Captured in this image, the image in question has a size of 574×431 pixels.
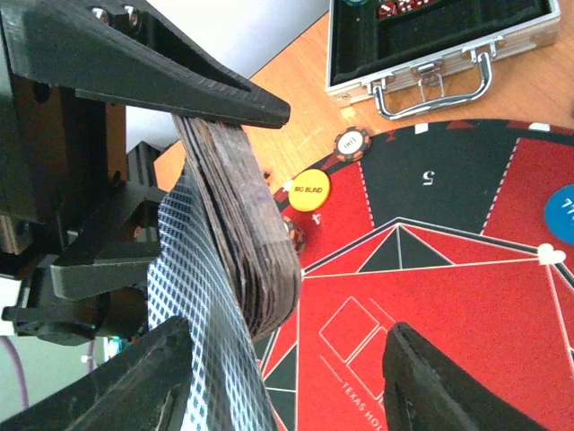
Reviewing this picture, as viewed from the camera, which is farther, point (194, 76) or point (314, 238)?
point (314, 238)

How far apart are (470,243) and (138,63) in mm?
270

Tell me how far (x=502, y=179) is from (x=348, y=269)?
149 mm

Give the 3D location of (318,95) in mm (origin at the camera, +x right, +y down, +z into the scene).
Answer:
(39, -144, 428)

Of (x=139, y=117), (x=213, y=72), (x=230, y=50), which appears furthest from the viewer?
(x=139, y=117)

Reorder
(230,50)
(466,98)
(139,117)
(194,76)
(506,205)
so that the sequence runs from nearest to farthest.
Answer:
1. (194,76)
2. (506,205)
3. (466,98)
4. (230,50)
5. (139,117)

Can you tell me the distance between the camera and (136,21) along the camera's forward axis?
122 mm

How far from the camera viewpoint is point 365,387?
11.14 inches

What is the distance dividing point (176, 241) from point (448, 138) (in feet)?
0.921

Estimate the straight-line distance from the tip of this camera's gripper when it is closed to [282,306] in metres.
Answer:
0.008

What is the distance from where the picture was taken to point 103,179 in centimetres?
15.8

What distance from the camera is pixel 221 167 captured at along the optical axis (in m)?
0.104

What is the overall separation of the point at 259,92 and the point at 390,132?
10.21 inches

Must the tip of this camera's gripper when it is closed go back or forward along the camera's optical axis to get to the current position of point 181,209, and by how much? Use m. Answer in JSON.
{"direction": "forward", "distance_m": 0.031}

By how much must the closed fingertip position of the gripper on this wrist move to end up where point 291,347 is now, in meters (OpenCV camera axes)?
(0.004, 0.093, 0.234)

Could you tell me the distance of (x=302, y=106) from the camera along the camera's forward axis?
1.432ft

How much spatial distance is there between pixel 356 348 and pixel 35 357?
1.721ft

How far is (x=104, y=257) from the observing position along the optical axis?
13.1 centimetres

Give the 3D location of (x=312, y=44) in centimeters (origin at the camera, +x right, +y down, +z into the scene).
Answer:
(3.5, -22.7, 46.8)

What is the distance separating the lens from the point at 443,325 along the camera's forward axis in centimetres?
26.9

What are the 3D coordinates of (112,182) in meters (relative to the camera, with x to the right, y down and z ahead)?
(-0.082, -0.015, 0.165)

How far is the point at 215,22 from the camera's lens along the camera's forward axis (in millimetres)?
501

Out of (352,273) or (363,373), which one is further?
(352,273)

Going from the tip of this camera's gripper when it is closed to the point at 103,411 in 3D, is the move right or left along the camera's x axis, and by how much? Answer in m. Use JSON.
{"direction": "left", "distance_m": 0.030}

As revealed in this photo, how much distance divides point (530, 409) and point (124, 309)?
0.389 meters

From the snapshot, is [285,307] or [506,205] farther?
[506,205]

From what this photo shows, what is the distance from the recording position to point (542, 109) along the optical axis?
0.941ft
